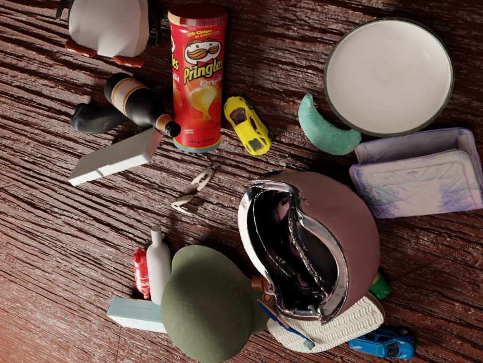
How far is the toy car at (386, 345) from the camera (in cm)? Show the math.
Edges: (348, 341), (416, 345)
True size across the line of sight: about 12.4 cm
Size in pixels = sqrt((416 - 348)^2 + (345 - 341)^2) = 68 px
Focal length: about 480 px
Depth = focal length * true size / size in pixels = 480 * 12.4 / 68 = 87.5 cm
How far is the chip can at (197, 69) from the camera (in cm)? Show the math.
Edges: (197, 3), (197, 153)
True size across the line of sight: about 23.2 cm
Size in pixels = 153 - 3 = 150 px
Depth = focal length * true size / size in pixels = 480 * 23.2 / 150 = 74.2 cm
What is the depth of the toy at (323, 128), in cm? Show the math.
Edges: (299, 107), (354, 150)
True size across the line of sight: about 10.2 cm
Size in pixels = sqrt((354 - 299)^2 + (150 - 107)^2) = 70 px
Depth = focal length * true size / size in pixels = 480 * 10.2 / 70 = 69.9 cm
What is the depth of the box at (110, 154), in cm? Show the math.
Edges: (68, 178), (160, 140)
True size across the line of sight: about 17.7 cm
Size in pixels = sqrt((160 - 68)^2 + (178 - 140)^2) = 100 px
Depth = focal length * true size / size in pixels = 480 * 17.7 / 100 = 85.0 cm
